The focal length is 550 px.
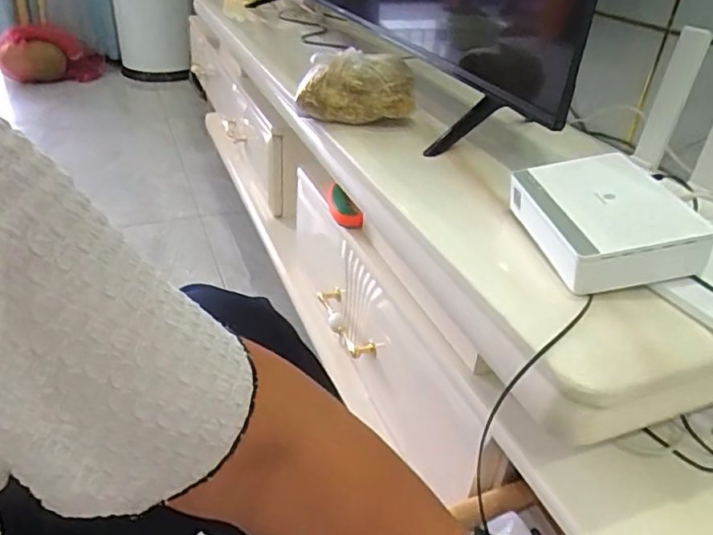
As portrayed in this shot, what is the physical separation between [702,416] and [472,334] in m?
0.230

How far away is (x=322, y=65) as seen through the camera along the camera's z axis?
683mm

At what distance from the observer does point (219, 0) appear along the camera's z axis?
155.1 centimetres

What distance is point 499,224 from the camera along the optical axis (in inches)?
20.79

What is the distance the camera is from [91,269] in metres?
0.195

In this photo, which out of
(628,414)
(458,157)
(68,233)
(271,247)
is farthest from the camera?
(271,247)

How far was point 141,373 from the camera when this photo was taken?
0.210 m

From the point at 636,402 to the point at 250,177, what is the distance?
115.9 cm

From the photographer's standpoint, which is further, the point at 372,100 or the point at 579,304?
the point at 372,100

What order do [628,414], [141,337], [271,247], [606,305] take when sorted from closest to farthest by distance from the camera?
[141,337], [628,414], [606,305], [271,247]

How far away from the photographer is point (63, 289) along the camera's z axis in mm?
184

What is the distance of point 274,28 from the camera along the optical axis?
127.6 cm

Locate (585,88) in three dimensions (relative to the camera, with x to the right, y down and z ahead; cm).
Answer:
(37.6, -29.4, 89.8)

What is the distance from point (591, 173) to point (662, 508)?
0.282 meters

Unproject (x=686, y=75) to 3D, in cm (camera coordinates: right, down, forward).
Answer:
(31.9, -18.7, 53.3)

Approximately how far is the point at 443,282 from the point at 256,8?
1.193 meters

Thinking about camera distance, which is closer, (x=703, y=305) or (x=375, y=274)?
(x=703, y=305)

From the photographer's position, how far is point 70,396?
19.5 cm

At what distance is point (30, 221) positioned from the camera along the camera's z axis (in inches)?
6.89

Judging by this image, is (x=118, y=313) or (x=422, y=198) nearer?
(x=118, y=313)

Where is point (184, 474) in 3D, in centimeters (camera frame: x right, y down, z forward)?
(-7.7, 9.2, 24.5)

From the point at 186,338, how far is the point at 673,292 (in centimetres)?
37.5

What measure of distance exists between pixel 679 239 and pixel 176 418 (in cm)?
37.6
